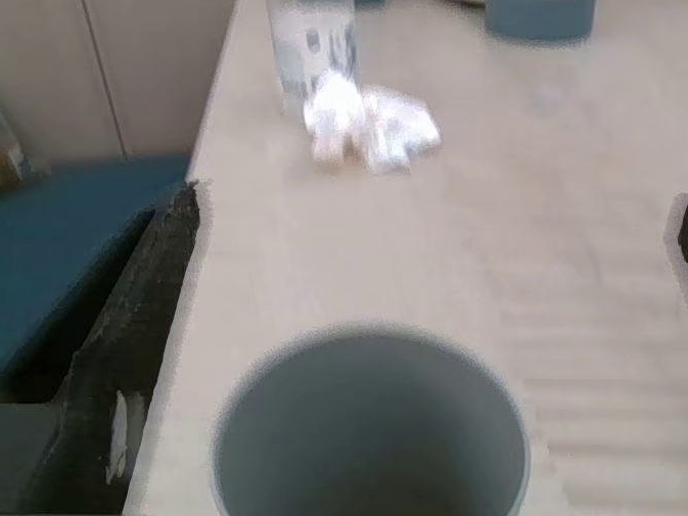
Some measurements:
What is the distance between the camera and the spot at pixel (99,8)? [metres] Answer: roughly 1.011 m
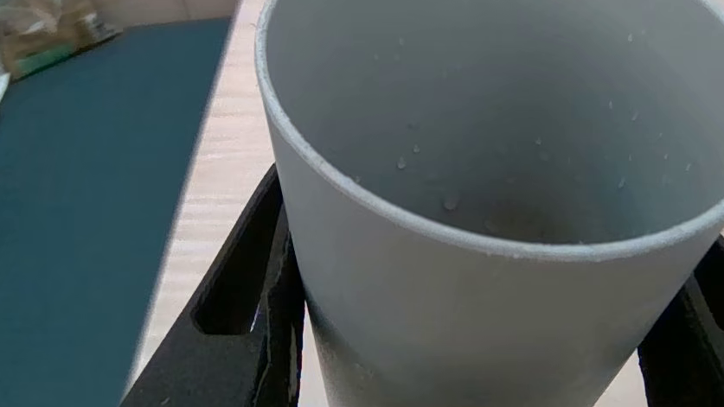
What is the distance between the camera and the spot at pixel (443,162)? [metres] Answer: roughly 0.139 m
